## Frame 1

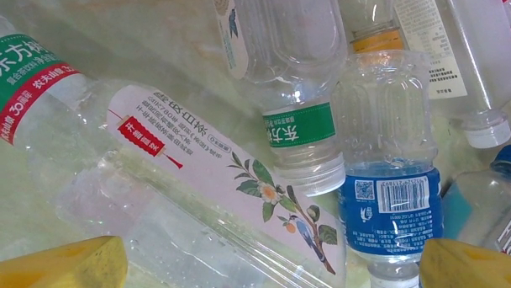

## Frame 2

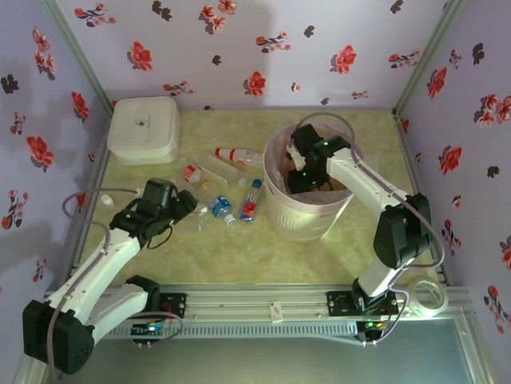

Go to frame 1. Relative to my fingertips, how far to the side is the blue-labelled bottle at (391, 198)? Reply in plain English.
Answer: The sideways correction needed to align the end effector with the blue-labelled bottle at (391, 198) is 6.7 centimetres to the right.
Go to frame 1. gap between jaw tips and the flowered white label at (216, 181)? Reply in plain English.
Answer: From the fingertips, the distance to the flowered white label at (216, 181) comes to 5.0 centimetres.
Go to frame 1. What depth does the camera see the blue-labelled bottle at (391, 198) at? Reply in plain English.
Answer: The blue-labelled bottle at (391, 198) sits 18.7 centimetres from the camera.
